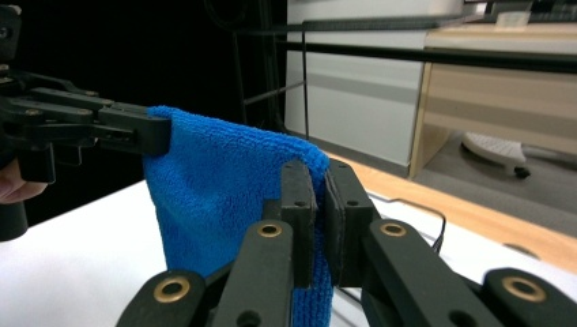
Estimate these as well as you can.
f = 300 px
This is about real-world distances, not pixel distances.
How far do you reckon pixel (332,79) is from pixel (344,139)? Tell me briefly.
The estimated distance from pixel (344,139) to pixel (332,79) is 1.2 feet.
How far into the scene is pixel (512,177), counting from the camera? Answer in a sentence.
Relative to the camera, pixel (512,177) sits at a depth of 5.0 feet.
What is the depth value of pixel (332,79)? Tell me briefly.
The depth of pixel (332,79) is 5.5 feet.
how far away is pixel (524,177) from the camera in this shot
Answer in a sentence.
Seen from the camera, pixel (524,177) lies at a depth of 5.0 feet.
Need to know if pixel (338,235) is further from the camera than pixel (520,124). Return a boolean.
false
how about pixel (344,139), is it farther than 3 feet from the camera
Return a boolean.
true
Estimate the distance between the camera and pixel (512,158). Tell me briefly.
The distance between the lens and pixel (512,158) is 5.0 feet.
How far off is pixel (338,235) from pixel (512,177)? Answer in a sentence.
Pixel (338,235) lies at a distance from pixel (512,177) of about 6.1 feet.
